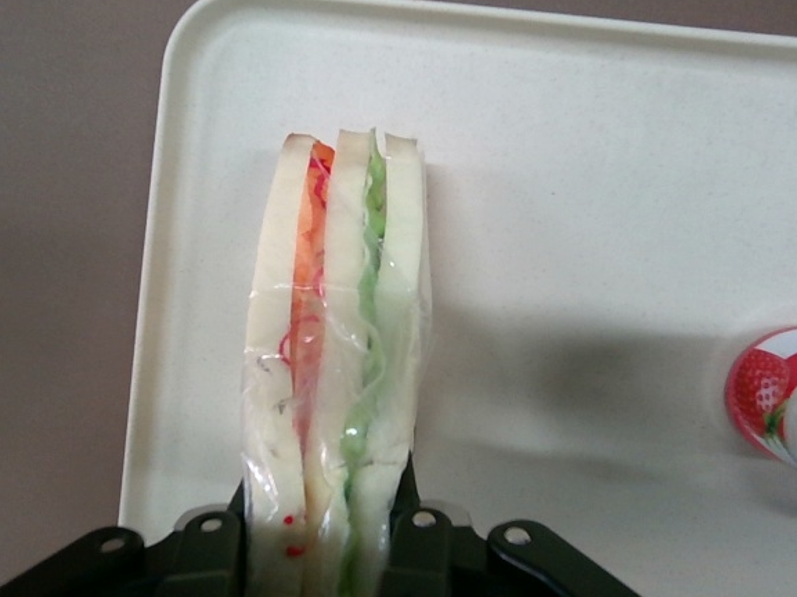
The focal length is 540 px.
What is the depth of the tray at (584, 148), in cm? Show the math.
Physical size ≈ 19.4 cm
Opposite edges: (465, 510), (515, 11)
Size in pixels = sqrt((515 - 465)^2 + (510 - 11)^2) = 501 px
Depth = focal length * physical size / size in pixels = 540 * 19.4 / 501 = 20.9 cm
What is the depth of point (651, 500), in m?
0.207
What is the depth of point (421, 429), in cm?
21.9
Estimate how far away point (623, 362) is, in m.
0.202
